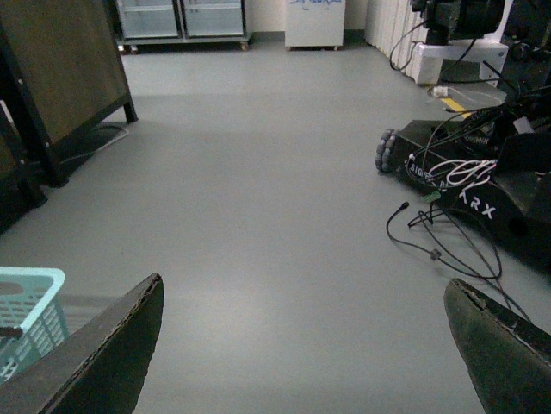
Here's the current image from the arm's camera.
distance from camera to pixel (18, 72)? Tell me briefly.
In this image, the depth of pixel (18, 72) is roughly 1.012 m.
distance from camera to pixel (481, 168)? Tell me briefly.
In this image, the depth of pixel (481, 168) is roughly 0.874 m.
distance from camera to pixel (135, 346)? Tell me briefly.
In this image, the depth of pixel (135, 346) is roughly 0.082 m.
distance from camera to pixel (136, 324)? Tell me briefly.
In this image, the depth of pixel (136, 324) is roughly 0.081 m.
